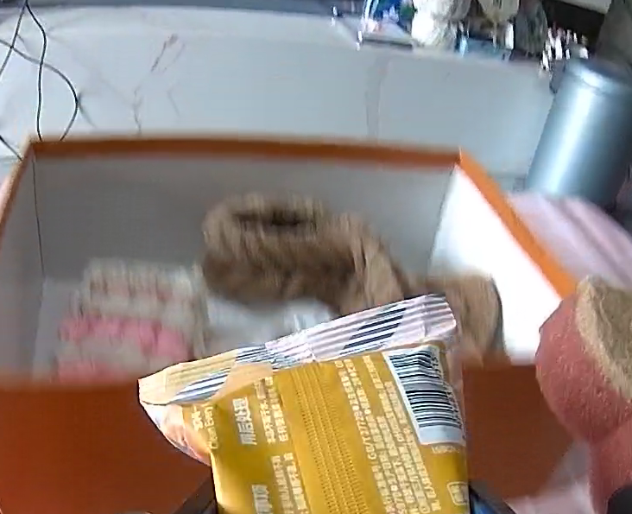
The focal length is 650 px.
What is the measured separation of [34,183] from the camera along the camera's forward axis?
36.9 cm

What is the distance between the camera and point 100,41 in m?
1.31

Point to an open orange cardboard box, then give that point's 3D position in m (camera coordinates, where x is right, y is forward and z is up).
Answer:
(76, 456), at (-0.096, 0.234, -0.077)

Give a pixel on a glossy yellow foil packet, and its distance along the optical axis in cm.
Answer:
[349, 504], 11.7 cm

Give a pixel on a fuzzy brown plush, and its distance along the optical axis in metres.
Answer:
(287, 254), 0.377 metres

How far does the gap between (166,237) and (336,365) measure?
31.1cm

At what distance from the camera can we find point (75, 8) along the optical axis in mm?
1442

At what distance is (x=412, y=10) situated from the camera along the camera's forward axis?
1.63 meters

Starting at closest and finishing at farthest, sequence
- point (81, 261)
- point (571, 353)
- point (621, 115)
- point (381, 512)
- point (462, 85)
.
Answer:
point (381, 512) < point (571, 353) < point (81, 261) < point (621, 115) < point (462, 85)

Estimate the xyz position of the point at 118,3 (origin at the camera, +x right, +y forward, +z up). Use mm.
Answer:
(-498, 1487, 648)

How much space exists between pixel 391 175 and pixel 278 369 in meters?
0.32

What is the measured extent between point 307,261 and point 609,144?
4.305 feet

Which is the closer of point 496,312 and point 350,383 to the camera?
point 350,383

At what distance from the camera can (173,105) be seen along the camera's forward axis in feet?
4.72

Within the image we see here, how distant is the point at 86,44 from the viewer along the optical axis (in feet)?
4.29

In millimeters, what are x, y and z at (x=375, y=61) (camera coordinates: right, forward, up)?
(135, 1476, 466)

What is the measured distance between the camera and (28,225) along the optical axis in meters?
0.36

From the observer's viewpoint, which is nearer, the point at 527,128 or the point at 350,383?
the point at 350,383

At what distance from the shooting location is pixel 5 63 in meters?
1.28

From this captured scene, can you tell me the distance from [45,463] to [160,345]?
10.6 centimetres
